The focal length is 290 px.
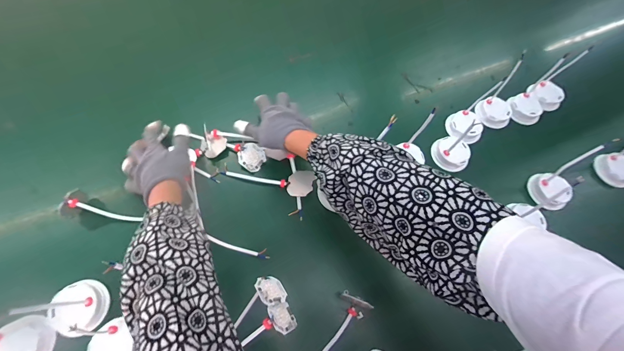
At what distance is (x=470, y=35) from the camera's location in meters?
0.99

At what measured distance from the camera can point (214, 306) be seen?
27.1cm

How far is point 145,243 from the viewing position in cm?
30.2

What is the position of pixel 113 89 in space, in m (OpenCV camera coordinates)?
(-0.455, -0.197, 0.670)

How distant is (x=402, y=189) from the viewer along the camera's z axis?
29.9 centimetres

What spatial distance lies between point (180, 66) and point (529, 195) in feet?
2.55

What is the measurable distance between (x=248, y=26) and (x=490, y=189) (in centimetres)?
58.9

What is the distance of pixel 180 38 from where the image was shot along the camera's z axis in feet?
2.03

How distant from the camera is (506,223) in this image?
0.25m

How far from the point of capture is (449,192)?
11.41 inches

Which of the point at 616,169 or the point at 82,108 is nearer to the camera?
the point at 616,169

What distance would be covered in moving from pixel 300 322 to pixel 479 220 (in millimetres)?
562

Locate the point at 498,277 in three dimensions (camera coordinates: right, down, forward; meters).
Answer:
(0.152, 0.083, 0.238)

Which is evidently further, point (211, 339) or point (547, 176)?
point (547, 176)

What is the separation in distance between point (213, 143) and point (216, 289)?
0.31 meters

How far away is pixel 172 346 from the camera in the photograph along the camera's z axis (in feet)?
0.80

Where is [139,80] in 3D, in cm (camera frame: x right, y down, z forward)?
(-39.4, -21.7, 66.5)

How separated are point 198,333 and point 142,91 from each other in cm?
61.3

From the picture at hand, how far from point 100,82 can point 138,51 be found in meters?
0.12

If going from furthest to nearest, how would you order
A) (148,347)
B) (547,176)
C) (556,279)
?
(547,176) > (148,347) > (556,279)

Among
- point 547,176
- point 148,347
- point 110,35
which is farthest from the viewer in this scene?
point 110,35

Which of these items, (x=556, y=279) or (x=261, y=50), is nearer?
(x=556, y=279)

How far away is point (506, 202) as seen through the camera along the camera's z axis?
0.59 m
